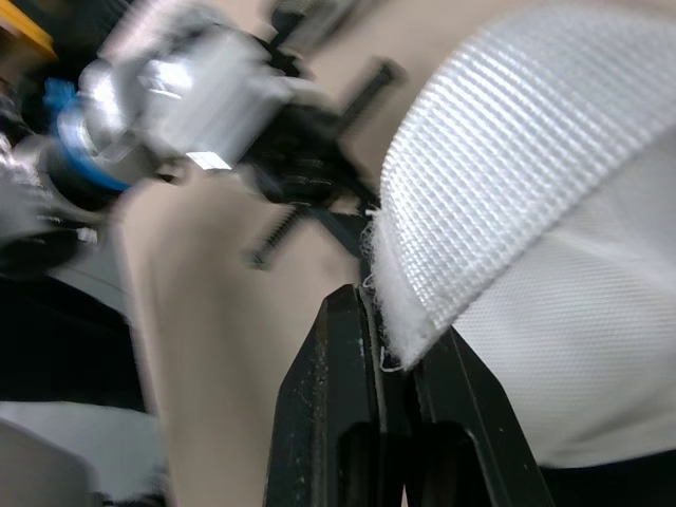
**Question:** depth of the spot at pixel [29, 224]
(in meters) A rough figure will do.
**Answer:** 0.26 m

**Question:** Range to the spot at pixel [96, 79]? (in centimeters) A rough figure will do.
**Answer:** 22 cm

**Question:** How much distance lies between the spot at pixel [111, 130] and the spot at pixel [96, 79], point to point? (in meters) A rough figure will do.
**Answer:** 0.03 m

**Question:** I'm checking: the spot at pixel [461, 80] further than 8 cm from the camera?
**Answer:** no

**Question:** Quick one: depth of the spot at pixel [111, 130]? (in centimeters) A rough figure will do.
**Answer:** 22 cm

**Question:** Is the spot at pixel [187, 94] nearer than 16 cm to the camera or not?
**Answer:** yes

